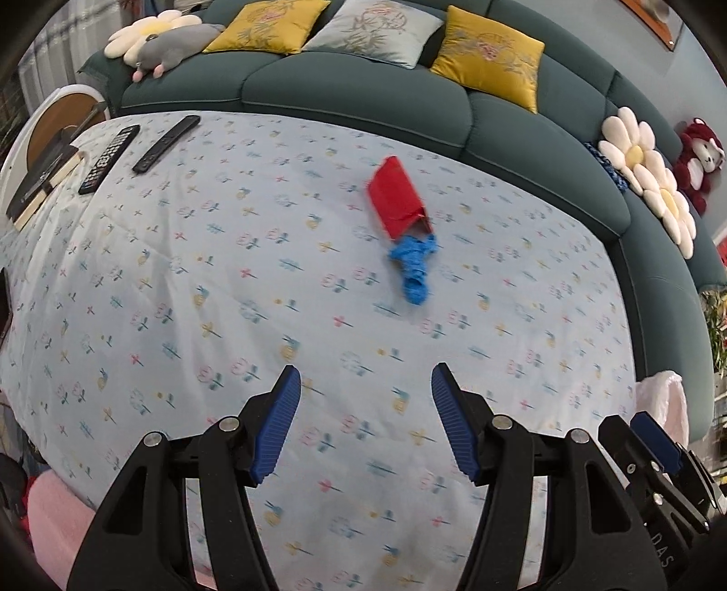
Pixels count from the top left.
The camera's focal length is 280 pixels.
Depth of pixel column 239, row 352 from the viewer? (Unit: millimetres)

207 mm

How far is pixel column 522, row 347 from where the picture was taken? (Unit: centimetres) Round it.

25 cm

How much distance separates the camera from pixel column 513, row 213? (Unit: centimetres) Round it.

35 cm

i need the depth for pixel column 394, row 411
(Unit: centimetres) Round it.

21 cm

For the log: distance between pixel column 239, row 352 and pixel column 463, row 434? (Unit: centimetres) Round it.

18 cm

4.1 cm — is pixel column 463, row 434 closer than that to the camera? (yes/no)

no

